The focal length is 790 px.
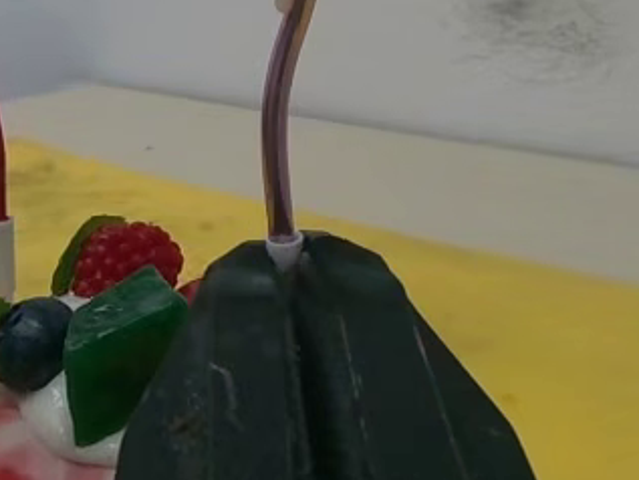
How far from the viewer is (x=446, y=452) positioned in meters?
0.065

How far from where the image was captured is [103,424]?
10.7cm

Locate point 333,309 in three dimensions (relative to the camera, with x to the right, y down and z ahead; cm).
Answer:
(0.1, 0.7, 7.7)

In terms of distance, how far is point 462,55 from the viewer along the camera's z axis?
0.626 m

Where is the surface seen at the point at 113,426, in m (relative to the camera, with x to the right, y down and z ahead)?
(-0.028, 0.026, 0.107)

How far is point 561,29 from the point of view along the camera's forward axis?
584mm

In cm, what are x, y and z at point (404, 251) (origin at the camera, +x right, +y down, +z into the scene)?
(3.9, 0.5, 37.5)

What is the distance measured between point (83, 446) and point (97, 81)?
0.776m

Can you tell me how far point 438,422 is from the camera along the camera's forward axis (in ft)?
0.220

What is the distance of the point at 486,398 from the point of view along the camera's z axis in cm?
7.1

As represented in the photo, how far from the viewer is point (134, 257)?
0.421 feet

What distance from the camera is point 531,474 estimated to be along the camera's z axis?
6.7 cm

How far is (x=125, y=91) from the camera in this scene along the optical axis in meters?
0.787
